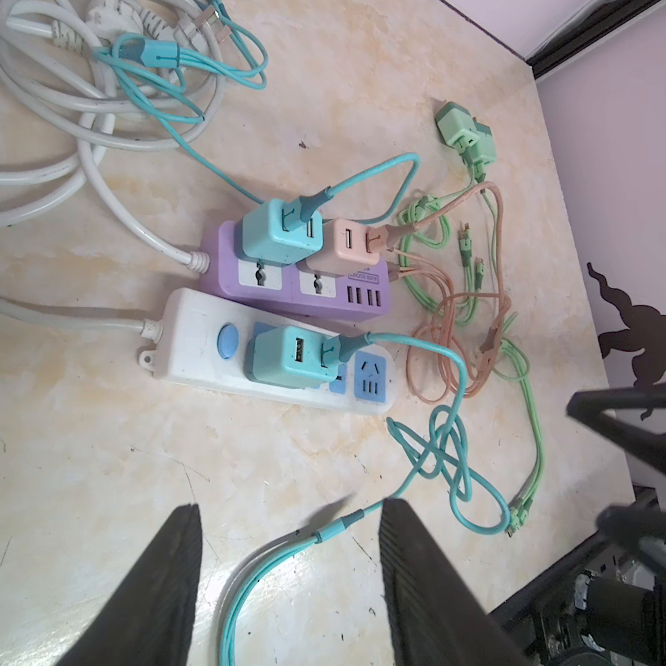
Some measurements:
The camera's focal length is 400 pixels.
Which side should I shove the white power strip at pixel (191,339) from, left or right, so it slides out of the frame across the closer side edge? right
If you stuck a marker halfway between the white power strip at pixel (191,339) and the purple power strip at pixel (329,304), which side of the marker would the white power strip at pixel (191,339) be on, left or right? left
